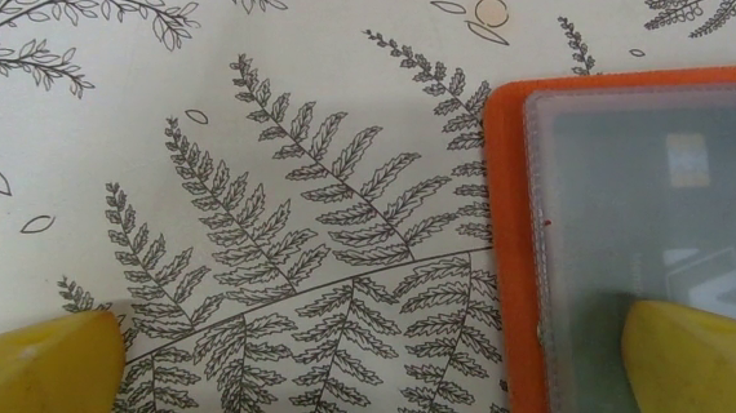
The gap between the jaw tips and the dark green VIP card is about 6.2 cm.
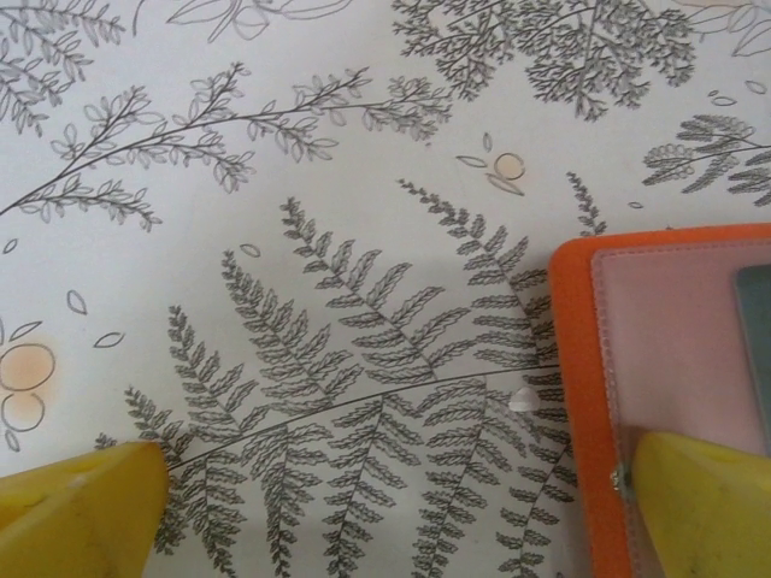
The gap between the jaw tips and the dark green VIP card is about 8.6 cm.
